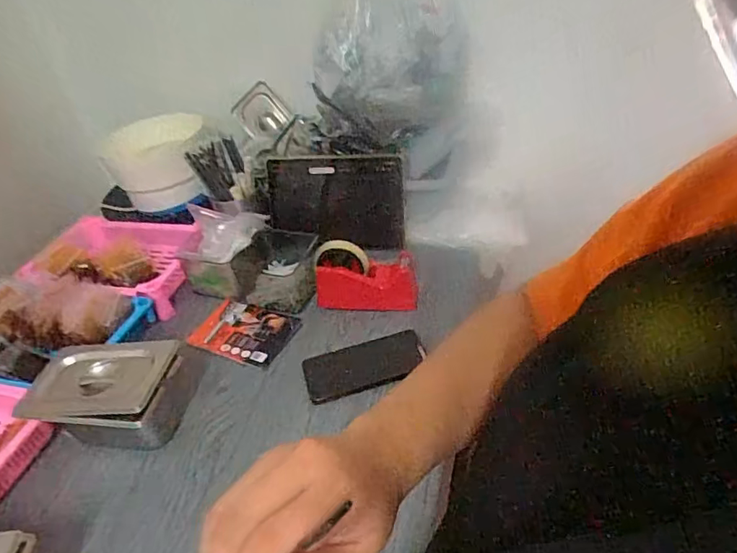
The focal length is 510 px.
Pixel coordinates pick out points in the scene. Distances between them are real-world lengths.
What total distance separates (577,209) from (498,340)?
630 mm

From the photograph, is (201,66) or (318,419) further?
(201,66)

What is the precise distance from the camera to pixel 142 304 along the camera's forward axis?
2.670 ft

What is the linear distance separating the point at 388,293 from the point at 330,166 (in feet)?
0.857

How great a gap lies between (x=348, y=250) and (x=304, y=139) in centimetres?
29.9

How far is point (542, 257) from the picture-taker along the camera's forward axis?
0.934m

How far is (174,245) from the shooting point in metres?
0.979

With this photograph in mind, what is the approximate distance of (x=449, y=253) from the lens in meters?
0.903

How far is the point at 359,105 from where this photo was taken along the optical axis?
0.919m

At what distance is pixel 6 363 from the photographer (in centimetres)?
80.1

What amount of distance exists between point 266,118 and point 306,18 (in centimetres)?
32.9

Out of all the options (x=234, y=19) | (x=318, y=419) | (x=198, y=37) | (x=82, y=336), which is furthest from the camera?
(x=198, y=37)

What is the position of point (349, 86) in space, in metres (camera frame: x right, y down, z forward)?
(-0.032, -0.324, 0.879)

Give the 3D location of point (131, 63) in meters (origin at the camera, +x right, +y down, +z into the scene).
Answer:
(-0.500, -0.449, 1.084)

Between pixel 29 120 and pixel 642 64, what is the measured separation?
1135 mm

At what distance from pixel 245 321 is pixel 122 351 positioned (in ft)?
0.641

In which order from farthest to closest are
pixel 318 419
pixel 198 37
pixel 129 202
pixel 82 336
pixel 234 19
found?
pixel 129 202, pixel 198 37, pixel 234 19, pixel 82 336, pixel 318 419

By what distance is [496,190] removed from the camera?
36.60 inches

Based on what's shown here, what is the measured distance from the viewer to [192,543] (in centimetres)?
57.4

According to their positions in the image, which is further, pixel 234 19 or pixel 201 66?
pixel 201 66

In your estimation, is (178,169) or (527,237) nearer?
(527,237)

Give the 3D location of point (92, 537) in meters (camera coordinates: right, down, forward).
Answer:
(-0.313, 0.296, 0.584)

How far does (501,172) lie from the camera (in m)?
0.956
